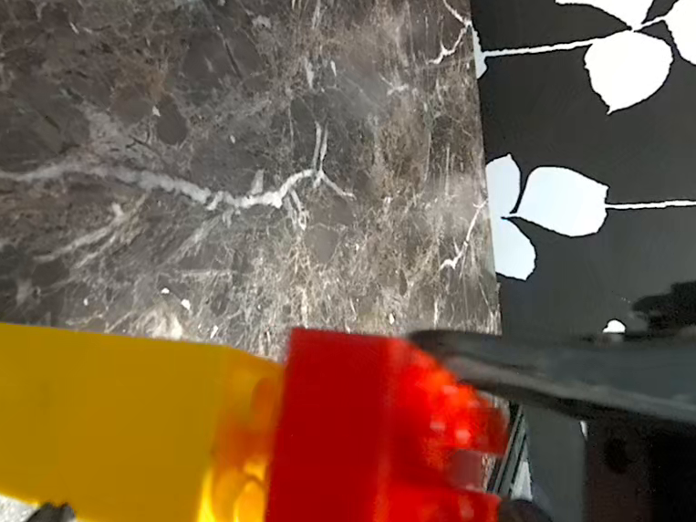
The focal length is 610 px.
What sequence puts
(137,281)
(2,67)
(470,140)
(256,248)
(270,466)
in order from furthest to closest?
(470,140)
(256,248)
(137,281)
(2,67)
(270,466)

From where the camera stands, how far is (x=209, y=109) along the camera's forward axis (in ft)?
0.747

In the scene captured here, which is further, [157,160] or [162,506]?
[157,160]

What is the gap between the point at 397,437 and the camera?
0.094 m

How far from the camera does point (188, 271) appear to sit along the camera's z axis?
0.218 metres

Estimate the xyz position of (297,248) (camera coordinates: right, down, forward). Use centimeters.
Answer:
(-2.6, -0.7, 29.4)

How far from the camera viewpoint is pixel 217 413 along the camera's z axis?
105 millimetres

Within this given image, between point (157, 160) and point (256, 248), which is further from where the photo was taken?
point (256, 248)

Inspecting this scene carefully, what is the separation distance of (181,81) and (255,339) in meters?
0.104

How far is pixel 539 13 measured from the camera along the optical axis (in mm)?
689

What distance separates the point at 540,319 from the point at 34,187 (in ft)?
2.344

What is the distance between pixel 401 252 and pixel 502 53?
1.275ft

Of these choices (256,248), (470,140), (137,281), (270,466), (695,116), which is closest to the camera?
(270,466)

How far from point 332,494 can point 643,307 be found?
0.126m

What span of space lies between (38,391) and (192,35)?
0.142m

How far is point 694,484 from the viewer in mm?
156

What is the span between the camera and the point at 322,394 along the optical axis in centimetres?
9.6

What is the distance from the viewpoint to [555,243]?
758 millimetres

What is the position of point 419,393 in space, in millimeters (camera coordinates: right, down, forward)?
(10, 18, 99)

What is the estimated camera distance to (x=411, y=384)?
0.098 m

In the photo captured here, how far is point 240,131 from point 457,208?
1.145ft

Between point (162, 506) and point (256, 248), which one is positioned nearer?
point (162, 506)

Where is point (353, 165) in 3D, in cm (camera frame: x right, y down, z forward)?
(0.1, -5.3, 35.4)
